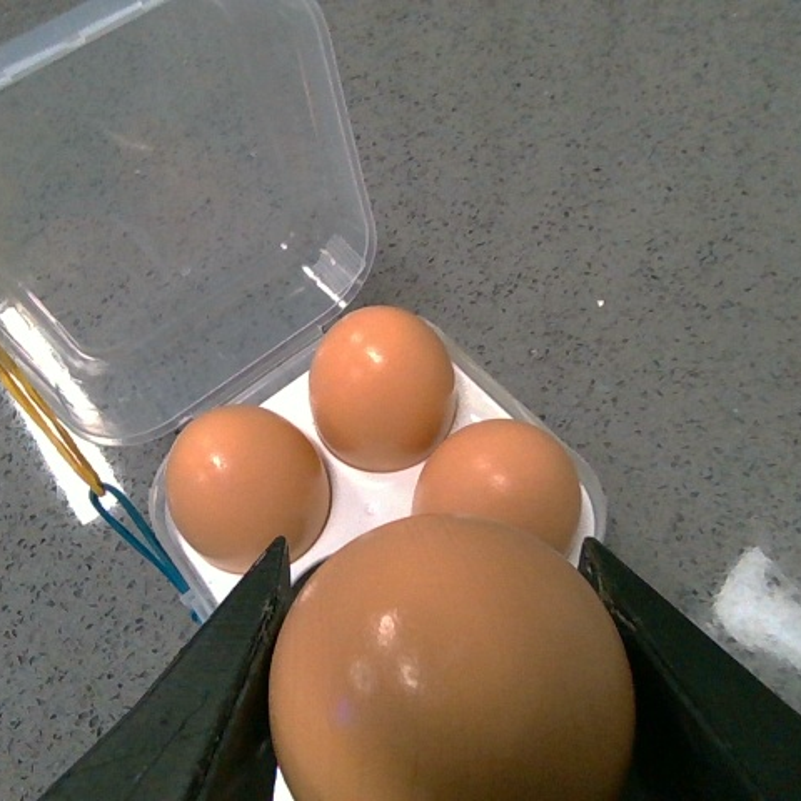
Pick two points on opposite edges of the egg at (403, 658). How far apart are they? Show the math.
Real size ≈ 3.9 cm
Edge pixels: (274, 658), (626, 658)
Size in the image = 626 - 274 = 352 px
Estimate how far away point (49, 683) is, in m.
0.193
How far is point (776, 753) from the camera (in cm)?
6.1
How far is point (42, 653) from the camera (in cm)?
19.8
